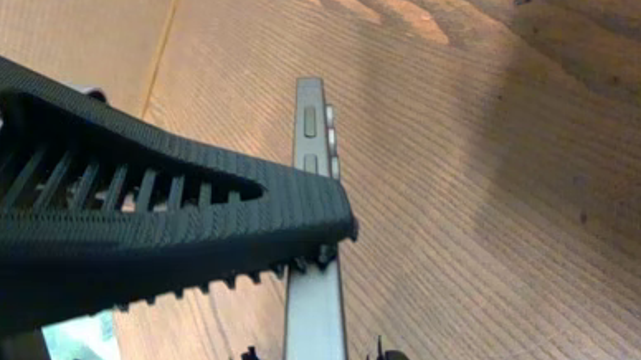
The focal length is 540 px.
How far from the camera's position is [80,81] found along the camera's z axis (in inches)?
26.55

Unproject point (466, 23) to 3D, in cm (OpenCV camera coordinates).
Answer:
(6.6, -7.0, 25.0)

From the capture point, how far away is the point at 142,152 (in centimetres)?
9.0

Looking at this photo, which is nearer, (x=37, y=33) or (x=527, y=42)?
(x=527, y=42)

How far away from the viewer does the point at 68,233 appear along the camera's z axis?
0.210 feet

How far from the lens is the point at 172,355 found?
0.47 metres

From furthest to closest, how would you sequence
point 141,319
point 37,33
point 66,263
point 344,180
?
point 37,33, point 141,319, point 344,180, point 66,263

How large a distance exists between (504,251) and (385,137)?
9.7 centimetres

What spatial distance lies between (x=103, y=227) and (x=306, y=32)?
0.33 metres

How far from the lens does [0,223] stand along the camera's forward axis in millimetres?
61

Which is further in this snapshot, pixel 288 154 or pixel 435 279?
pixel 288 154

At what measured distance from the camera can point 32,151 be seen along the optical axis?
93mm

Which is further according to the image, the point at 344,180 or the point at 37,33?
the point at 37,33

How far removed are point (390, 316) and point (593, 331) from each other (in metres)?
0.10

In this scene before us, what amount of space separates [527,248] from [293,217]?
0.15m

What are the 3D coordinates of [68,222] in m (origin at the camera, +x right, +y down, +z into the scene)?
(-0.032, 0.005, 0.066)

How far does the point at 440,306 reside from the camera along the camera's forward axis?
0.23 meters

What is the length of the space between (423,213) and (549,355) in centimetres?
8.4

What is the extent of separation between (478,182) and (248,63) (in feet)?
0.91

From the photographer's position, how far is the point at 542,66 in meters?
0.21

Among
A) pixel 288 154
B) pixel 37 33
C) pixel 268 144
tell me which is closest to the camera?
pixel 288 154

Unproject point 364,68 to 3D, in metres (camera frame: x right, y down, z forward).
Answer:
(0.024, -0.063, 0.312)

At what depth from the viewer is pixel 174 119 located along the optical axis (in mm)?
603
